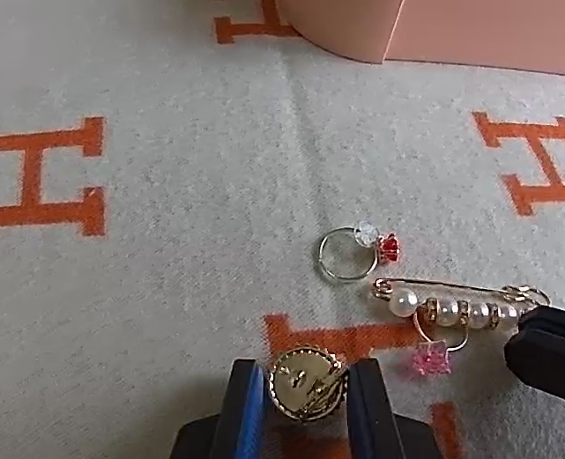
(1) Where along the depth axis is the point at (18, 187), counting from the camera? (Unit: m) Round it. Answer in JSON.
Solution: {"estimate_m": 0.15}
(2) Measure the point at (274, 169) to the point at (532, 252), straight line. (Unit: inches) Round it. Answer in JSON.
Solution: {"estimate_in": 3}
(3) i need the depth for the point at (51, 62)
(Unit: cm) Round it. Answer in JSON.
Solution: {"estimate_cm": 18}
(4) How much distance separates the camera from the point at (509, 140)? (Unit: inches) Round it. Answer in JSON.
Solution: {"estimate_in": 7}
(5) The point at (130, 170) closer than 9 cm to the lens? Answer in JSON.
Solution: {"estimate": false}
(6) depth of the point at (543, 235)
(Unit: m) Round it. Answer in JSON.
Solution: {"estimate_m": 0.16}
